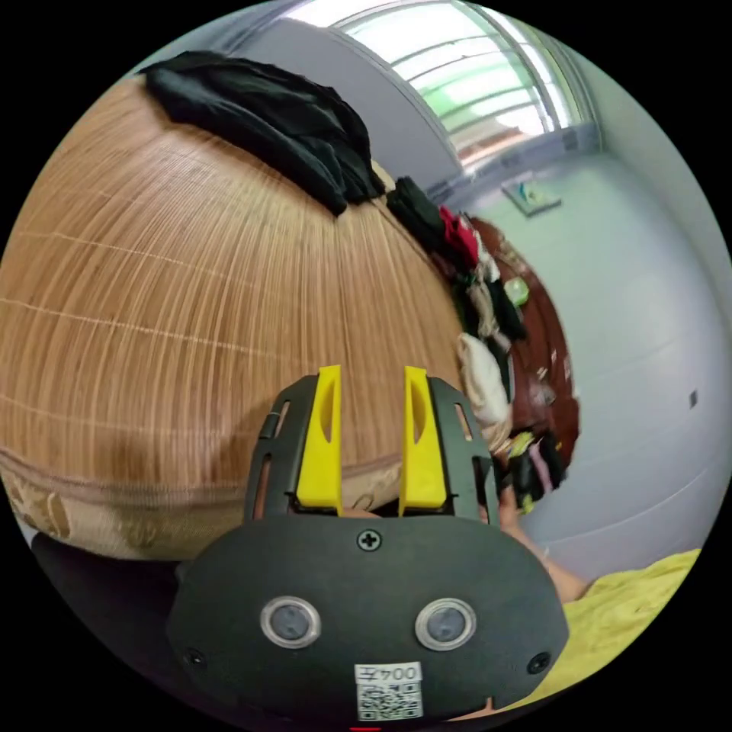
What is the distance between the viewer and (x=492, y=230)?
1843 millimetres

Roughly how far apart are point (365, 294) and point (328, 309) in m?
0.136

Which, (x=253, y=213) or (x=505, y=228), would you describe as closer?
(x=253, y=213)

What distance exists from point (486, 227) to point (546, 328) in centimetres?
137.1

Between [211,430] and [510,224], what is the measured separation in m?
2.887

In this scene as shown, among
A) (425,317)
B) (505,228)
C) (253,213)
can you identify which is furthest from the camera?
(505,228)

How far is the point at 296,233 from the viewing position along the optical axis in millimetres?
313

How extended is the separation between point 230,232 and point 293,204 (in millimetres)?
189

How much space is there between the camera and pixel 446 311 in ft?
3.136

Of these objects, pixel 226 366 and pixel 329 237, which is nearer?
pixel 226 366

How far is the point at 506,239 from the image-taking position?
1751 millimetres

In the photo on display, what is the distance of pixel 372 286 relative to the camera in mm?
464

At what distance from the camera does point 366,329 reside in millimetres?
390

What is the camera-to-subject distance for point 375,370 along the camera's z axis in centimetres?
37.2

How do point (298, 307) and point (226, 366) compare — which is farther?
point (298, 307)

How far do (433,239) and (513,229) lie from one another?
65.98 inches

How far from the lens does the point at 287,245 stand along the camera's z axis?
0.949 ft

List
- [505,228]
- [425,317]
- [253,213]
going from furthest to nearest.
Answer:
[505,228] > [425,317] > [253,213]

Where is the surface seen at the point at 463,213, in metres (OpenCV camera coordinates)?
(1.208, -1.997, 2.100)

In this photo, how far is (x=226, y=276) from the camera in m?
0.197

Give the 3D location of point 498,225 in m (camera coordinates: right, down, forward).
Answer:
(1.492, -1.676, 1.824)

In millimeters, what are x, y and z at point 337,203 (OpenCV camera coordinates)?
(-70, -398, 409)

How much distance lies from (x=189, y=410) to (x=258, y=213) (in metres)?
0.304
